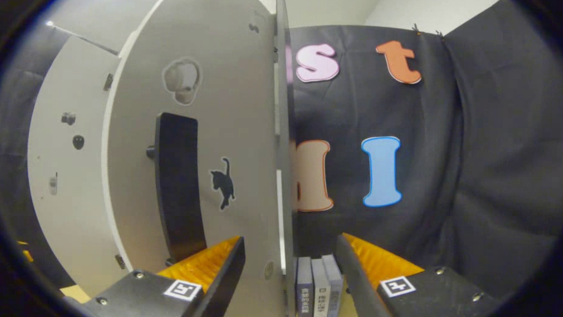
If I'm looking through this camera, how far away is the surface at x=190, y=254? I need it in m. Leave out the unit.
0.108
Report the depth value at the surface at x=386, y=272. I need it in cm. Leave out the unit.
7.8
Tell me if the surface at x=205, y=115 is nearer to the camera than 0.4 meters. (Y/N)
Y
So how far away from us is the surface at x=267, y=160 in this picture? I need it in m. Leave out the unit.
0.305
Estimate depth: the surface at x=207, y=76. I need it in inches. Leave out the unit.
7.2
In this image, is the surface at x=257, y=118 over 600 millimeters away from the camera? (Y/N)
N
